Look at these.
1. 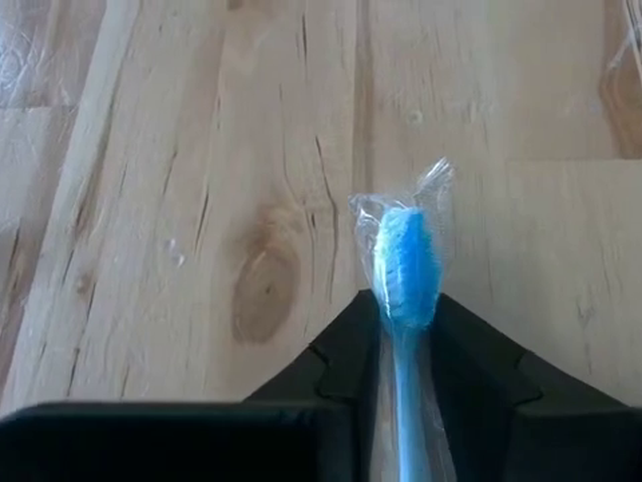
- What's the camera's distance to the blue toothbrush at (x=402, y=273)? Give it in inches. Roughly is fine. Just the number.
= 4
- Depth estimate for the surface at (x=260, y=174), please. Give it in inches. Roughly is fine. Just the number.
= 5
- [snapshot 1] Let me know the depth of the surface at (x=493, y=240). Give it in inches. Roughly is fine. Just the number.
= 4
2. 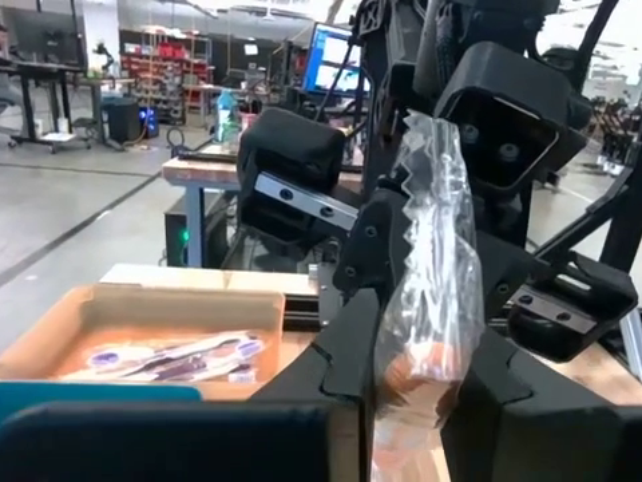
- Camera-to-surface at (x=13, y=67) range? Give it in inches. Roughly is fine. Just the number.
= 195
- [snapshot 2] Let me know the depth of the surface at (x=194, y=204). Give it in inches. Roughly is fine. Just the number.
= 65
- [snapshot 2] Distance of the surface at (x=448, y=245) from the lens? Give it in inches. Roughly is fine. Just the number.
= 3
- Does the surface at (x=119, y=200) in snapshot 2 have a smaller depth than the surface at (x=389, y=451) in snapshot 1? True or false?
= false
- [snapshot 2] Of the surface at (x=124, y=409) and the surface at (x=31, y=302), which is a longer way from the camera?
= surface at (x=31, y=302)
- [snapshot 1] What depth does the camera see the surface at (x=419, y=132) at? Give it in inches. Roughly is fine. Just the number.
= 5
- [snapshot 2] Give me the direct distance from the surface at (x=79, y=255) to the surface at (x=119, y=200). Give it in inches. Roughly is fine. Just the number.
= 46
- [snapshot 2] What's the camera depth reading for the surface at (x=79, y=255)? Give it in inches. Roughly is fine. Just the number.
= 114
